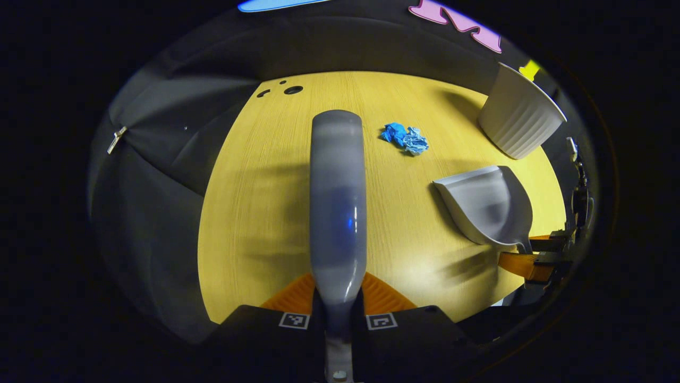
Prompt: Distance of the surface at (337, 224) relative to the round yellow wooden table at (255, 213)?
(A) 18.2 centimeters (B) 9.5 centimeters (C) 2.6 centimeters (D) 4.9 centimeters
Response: (A)

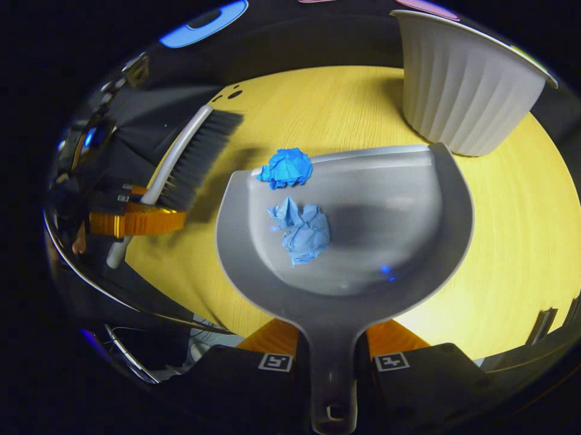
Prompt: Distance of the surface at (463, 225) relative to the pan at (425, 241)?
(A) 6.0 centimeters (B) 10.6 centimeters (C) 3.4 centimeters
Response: (C)

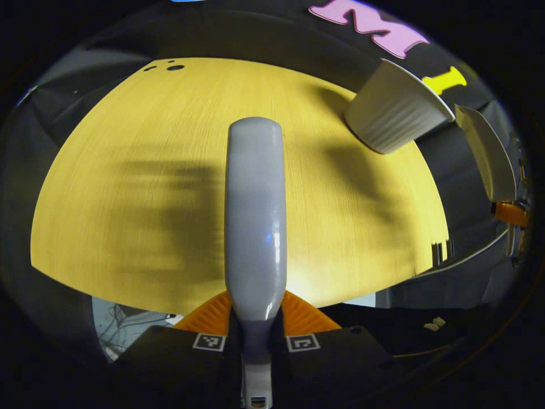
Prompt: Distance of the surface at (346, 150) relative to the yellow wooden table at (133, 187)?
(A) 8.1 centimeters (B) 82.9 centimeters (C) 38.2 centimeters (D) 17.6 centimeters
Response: (C)

